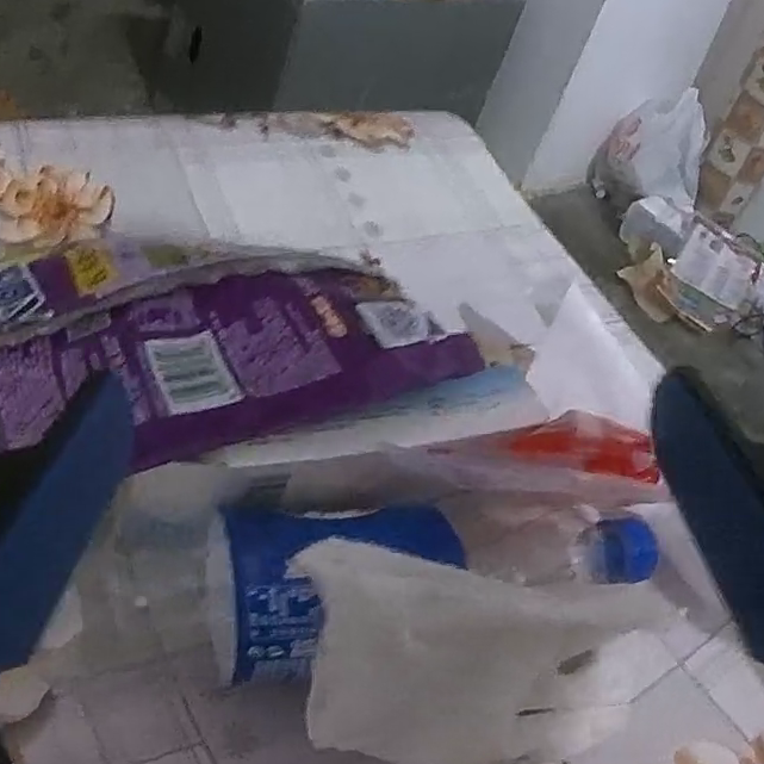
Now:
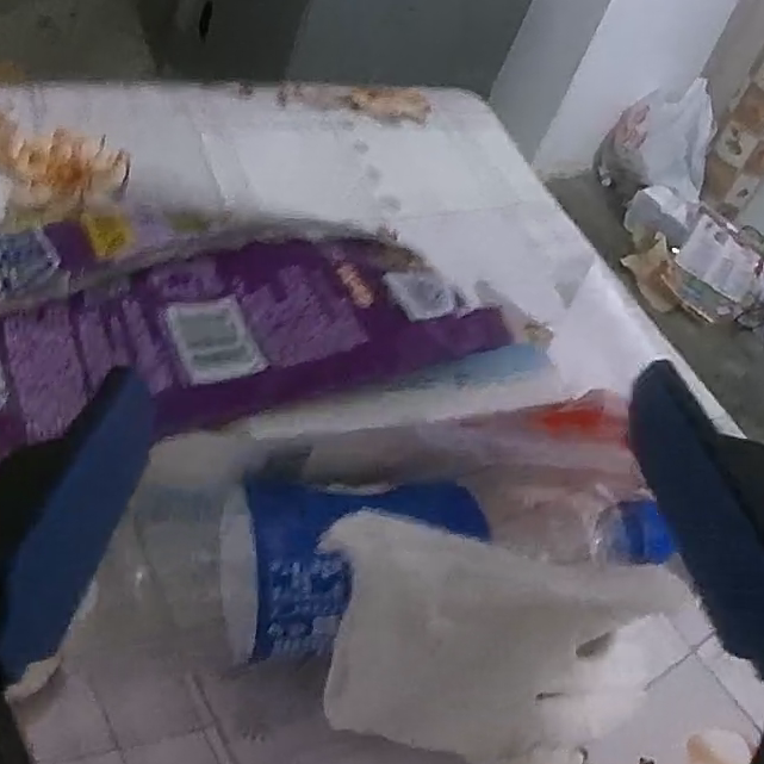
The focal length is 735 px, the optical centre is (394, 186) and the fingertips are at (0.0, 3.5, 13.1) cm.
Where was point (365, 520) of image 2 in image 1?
[332, 547]
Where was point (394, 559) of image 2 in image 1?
[363, 585]
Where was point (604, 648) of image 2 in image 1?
[587, 665]
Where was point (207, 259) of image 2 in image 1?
[186, 292]
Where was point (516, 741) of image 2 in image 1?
[498, 758]
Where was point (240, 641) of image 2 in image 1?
[224, 664]
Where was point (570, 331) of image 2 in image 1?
[551, 352]
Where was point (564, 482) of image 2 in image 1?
[542, 503]
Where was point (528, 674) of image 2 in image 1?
[507, 692]
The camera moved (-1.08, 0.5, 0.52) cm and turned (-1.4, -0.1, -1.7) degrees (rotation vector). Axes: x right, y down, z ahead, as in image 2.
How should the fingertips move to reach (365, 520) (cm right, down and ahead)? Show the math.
Same point in image 1: (332, 547)
Lens distortion: too large to triangulate
Estimated depth ≈ 16.2 cm
Right of the camera ≈ -0.7 cm
Down from the camera ≈ 7.9 cm
Offset = (right, down, depth) - fingertips = (-0.7, 7.9, 16.2) - (0.0, 3.5, 13.1) = (-0.7, 4.4, 3.1) cm
Would the fingertips close on that exact spot? no
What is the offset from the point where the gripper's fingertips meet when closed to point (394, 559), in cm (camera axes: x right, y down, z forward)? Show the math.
Same point in image 1: (363, 585)
Lens distortion: too large to triangulate
Estimated depth ≈ 16.1 cm
Right of the camera ≈ 0.0 cm
Down from the camera ≈ 9.0 cm
Offset = (right, down, depth) - fingertips = (0.0, 9.0, 16.1) - (0.0, 3.5, 13.1) = (0.0, 5.5, 3.0) cm
Would the fingertips close on that exact spot? no
